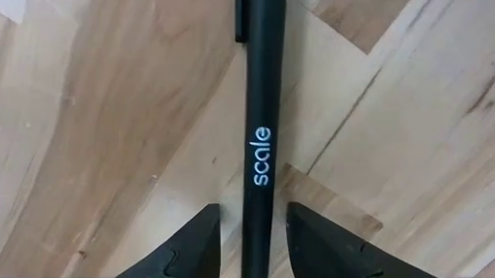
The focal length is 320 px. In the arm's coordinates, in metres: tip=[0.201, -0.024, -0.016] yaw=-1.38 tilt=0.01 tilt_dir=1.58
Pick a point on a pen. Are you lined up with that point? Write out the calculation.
Pen: at (259, 152)
Going straight down, the gripper lands at: (259, 218)
Gap right in the picture ~ -0.001 m
Gap up in the picture ~ 0.027 m
Picture right, in the arm's axes = (cos(yaw), sin(yaw)) = (cos(-1.38), sin(-1.38)) = (0.190, -0.982)
Picture up, in the arm's axes = (-sin(yaw), cos(yaw)) = (0.982, 0.190)
Move = gap right * picture right + gap up * picture up = -0.001 * (0.190, -0.982) + 0.027 * (0.982, 0.190) = (0.026, 0.006) m
New position = tip + move = (0.201, -0.024) + (0.026, 0.006) = (0.227, -0.018) m
Length of the move = sqrt(0.026**2 + 0.006**2) = 0.027 m
Lined up (within 0.02 m)? 0.027 >= 0.02, so no
